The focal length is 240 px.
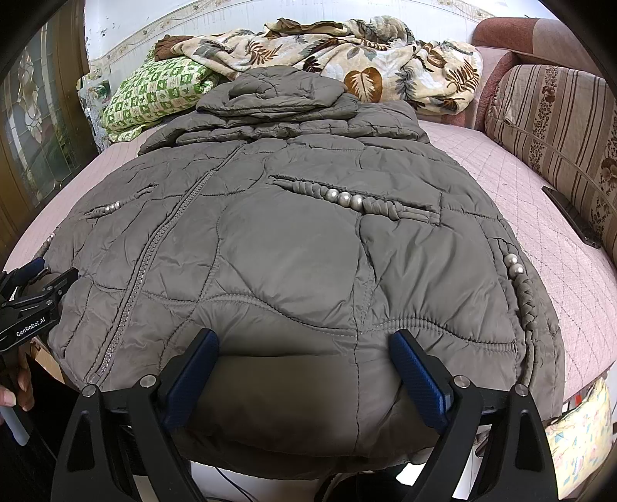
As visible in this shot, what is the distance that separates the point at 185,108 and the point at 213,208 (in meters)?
0.69

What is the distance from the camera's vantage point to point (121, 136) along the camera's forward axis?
1.895ft

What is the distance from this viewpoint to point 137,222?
0.522 feet

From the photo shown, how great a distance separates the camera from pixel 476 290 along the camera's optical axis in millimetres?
102

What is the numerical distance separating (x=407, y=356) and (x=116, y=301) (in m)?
0.17

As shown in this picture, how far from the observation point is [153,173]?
0.24m

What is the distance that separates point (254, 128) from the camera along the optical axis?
0.31 metres

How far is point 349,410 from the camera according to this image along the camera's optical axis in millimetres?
83

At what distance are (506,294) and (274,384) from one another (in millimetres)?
131

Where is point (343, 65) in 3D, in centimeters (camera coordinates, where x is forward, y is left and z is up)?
(47.1, -10.7, 54.8)

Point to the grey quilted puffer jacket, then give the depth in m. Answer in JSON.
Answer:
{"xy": [292, 247], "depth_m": 0.132}

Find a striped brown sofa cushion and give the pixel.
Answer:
[555, 128]

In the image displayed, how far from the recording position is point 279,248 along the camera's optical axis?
0.431ft

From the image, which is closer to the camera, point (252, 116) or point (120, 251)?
point (120, 251)

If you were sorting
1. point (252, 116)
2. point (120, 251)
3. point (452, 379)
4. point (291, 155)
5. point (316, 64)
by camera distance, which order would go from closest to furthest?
1. point (452, 379)
2. point (120, 251)
3. point (291, 155)
4. point (252, 116)
5. point (316, 64)

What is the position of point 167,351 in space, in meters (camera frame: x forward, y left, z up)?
(0.098, 0.068, -0.043)

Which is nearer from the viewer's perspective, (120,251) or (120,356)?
(120,356)

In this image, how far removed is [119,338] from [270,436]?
3.89 inches

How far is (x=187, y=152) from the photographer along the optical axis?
0.909 feet

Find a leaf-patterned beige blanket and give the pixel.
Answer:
[366,58]
